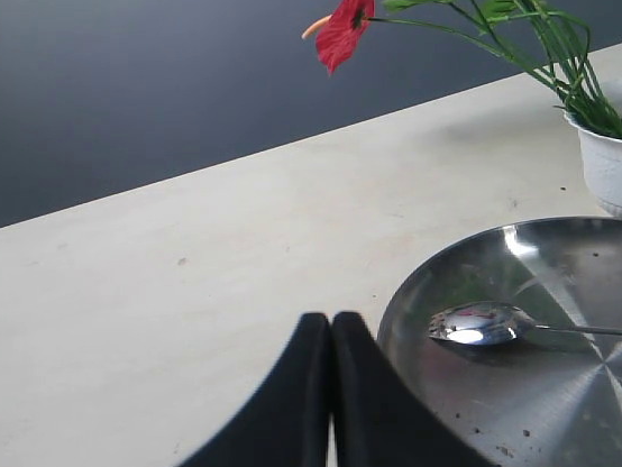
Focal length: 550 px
1. Is point 543,322 less than 19 centimetres from the camera? (yes/no)
No.
2. Give the depth of point 363,258 relative to the camera.
Its depth is about 48.0 centimetres.
3. Point 67,156 and point 363,258: distance?
They're about 70.4 centimetres apart.
